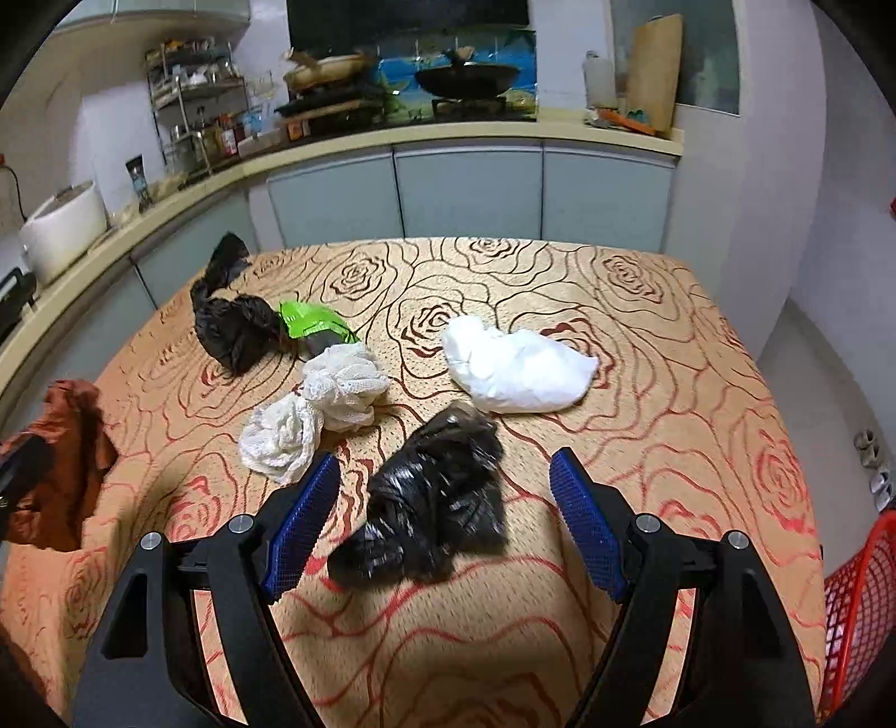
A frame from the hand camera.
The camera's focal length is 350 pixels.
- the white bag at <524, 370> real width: 45 mm
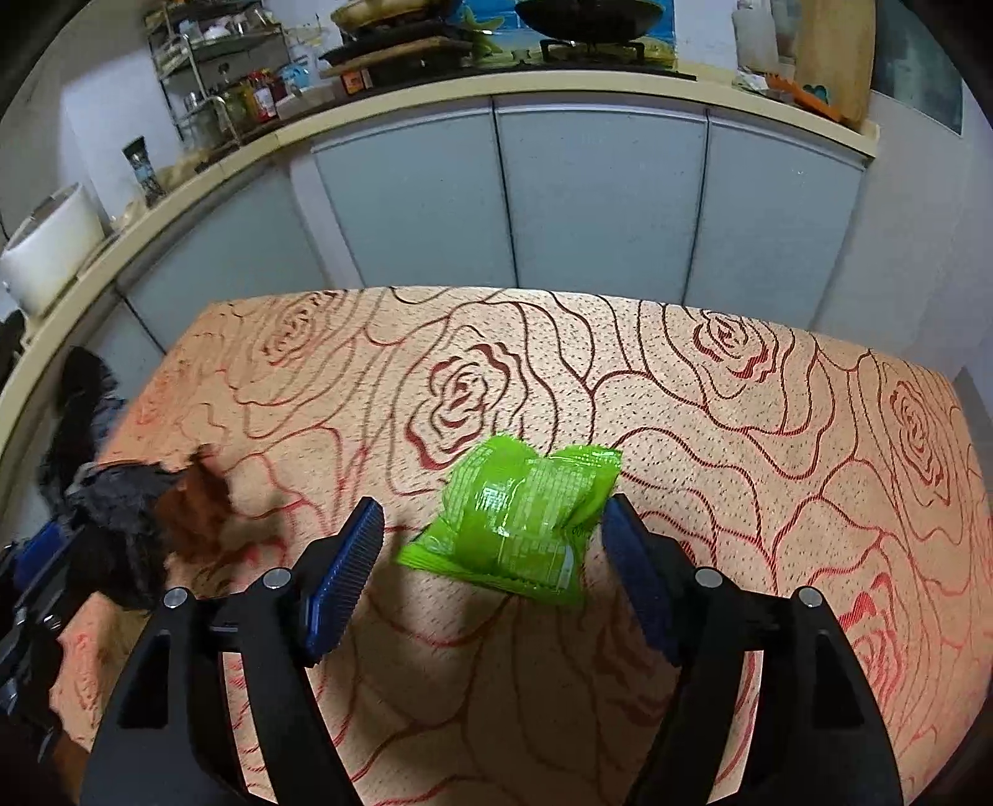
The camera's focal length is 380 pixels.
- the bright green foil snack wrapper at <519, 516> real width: 50 mm
